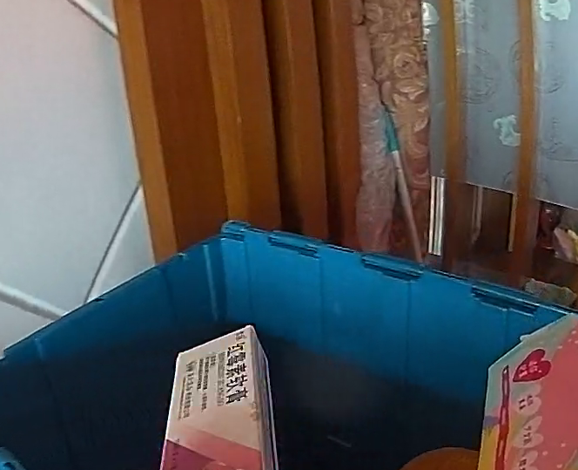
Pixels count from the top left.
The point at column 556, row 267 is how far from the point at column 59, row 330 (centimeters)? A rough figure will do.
317
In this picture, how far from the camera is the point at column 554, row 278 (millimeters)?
2860
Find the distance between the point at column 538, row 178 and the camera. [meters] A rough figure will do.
1.37
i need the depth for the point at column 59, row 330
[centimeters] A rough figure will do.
46
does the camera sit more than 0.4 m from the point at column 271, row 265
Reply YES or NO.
YES
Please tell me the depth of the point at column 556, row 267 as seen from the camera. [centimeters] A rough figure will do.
302
